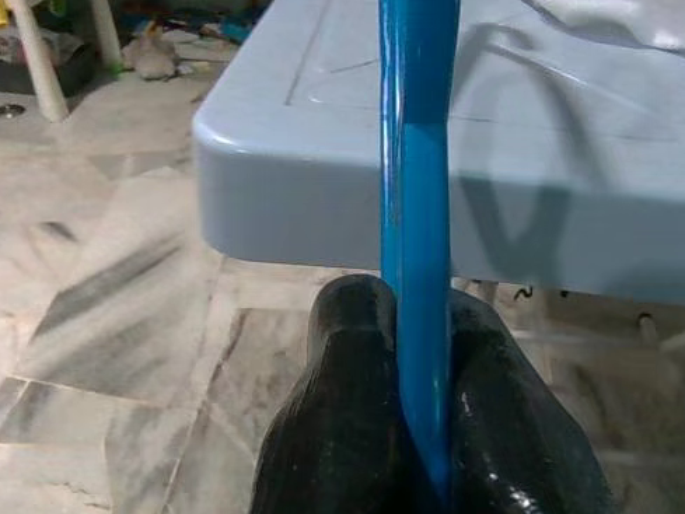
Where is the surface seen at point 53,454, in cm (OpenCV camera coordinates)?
(-44.8, 30.8, 89.6)

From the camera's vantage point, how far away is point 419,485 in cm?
6.1

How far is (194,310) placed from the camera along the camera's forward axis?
44.13 inches

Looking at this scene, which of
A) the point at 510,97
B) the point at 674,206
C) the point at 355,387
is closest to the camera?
the point at 355,387

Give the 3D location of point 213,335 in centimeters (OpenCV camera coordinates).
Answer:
(-23.9, 14.7, 107.4)

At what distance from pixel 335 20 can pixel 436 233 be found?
0.241 metres

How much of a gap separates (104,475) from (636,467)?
2.710 feet

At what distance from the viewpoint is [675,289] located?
18.2 centimetres

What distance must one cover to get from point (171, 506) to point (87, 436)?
193mm

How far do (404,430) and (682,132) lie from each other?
195mm

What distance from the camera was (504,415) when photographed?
0.199 ft

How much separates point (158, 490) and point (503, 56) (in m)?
0.818

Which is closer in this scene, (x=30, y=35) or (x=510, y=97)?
(x=510, y=97)

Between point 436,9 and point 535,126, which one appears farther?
point 535,126

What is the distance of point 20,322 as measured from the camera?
1.098 meters

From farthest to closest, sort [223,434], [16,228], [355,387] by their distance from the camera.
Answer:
[16,228]
[223,434]
[355,387]

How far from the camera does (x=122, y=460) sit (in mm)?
887

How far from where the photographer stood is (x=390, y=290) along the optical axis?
3.60 inches

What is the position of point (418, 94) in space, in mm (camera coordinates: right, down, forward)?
(10, -21, 76)

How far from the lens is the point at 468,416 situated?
0.062 metres

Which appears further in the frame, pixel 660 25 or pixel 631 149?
pixel 660 25

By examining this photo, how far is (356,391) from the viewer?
0.063 meters

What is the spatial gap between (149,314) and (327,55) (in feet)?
3.156
